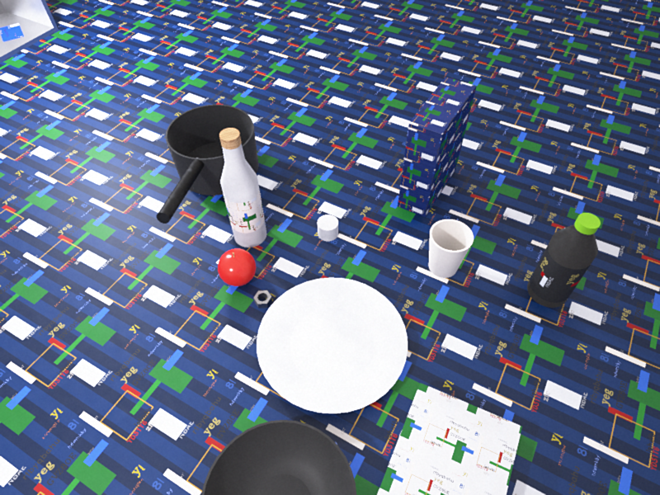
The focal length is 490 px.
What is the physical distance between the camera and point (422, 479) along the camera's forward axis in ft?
2.04

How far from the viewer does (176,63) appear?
1.29 meters

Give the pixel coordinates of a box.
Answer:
[434,145]

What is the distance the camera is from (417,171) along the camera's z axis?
863 millimetres

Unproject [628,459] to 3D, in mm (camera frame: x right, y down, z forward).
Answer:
(399, 283, 659)

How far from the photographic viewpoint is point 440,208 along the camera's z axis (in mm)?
950

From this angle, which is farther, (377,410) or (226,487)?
(377,410)

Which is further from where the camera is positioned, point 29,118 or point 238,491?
point 29,118

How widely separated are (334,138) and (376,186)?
0.575 feet

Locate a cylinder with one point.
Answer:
(327,228)

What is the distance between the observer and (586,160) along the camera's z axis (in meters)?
1.03

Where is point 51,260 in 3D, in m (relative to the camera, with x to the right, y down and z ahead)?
(-0.497, 0.023, 0.880)

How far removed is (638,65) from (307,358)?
115.4 centimetres

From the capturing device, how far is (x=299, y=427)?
643 mm

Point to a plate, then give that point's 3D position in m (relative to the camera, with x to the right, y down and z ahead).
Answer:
(332, 345), at (0.003, 0.152, 0.764)

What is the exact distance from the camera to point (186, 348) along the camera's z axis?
768mm

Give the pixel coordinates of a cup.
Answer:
[449, 240]

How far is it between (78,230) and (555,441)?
0.87 metres

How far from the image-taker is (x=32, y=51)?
1330 millimetres

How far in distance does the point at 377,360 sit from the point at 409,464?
15.8 cm

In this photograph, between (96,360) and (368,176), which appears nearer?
(96,360)
